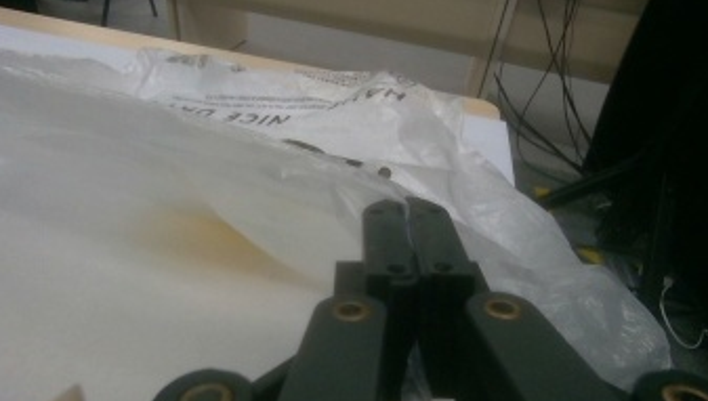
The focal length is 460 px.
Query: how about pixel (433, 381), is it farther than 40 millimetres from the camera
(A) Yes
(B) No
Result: (A) Yes
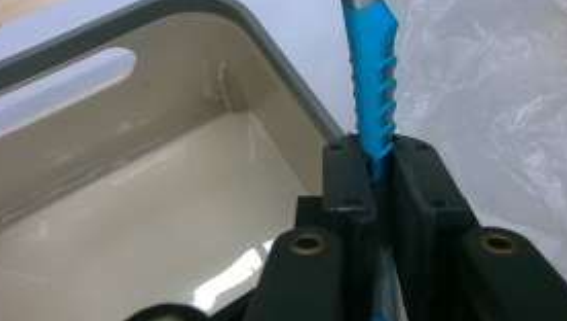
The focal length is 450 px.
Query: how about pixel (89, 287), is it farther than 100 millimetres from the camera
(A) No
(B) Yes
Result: (B) Yes
